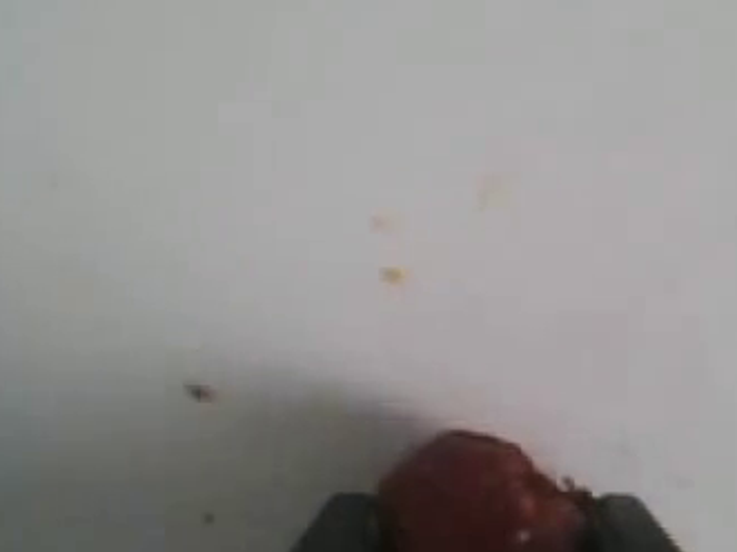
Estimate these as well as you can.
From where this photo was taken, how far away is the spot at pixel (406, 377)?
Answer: About 5.4 in
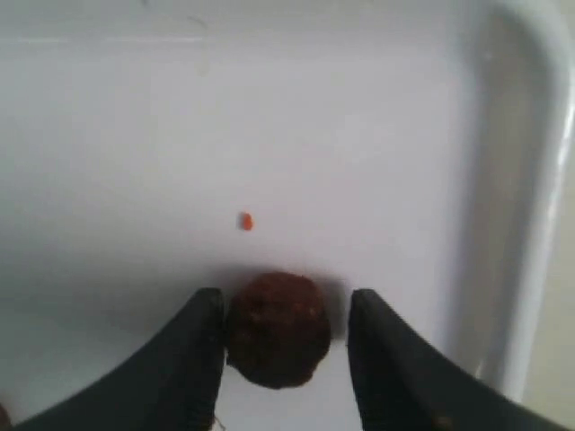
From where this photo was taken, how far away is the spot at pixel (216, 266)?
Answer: About 5.1 in
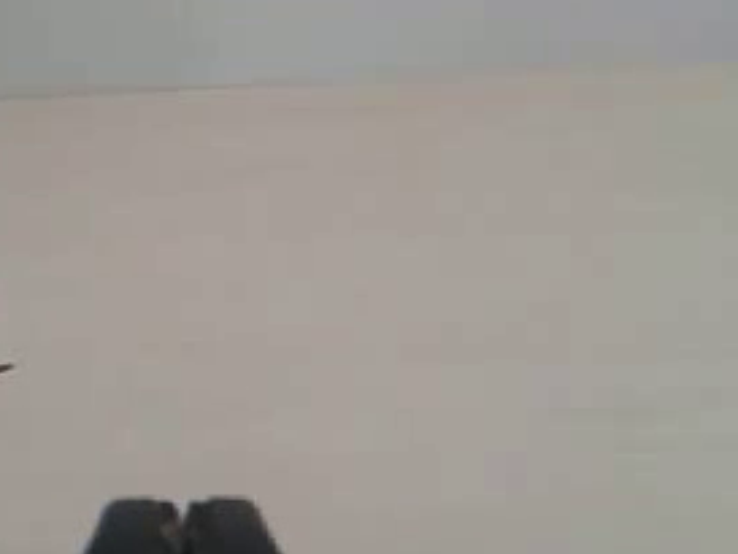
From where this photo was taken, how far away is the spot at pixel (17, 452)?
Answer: About 17.3 in
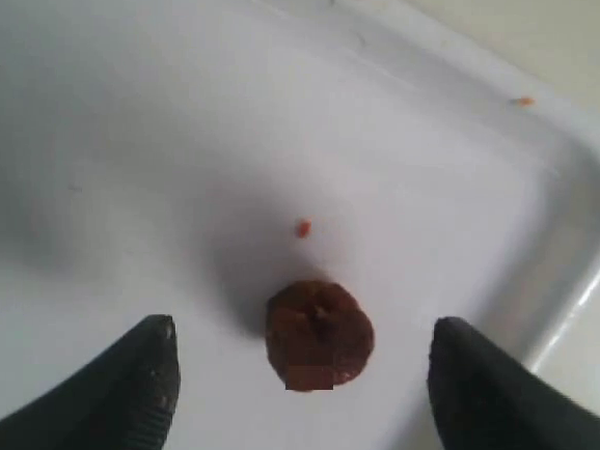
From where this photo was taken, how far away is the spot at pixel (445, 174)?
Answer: About 5.6 in
